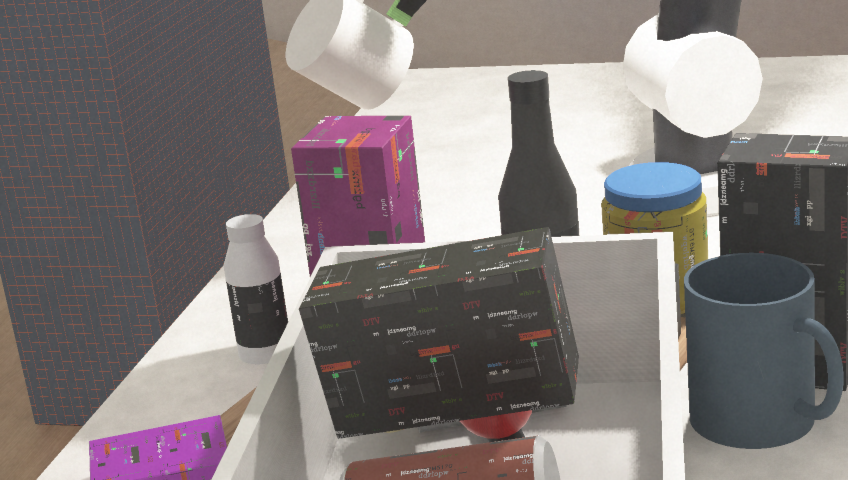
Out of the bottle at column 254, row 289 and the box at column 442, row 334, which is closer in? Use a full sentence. Between the box at column 442, row 334 and the bottle at column 254, row 289, the nearer to the camera turns out to be the box.
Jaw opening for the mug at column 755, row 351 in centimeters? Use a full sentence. The real-world width of the mug at column 755, row 351 is close to 10.5 cm.
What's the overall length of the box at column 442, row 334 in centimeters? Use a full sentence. Tip to tip, the box at column 442, row 334 measures about 16.3 cm.
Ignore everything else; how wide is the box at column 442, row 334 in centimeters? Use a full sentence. The box at column 442, row 334 is roughly 11.1 cm across.
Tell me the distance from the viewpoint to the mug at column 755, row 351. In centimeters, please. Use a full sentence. The distance between the lens and the mug at column 755, row 351 is 99.7 cm.
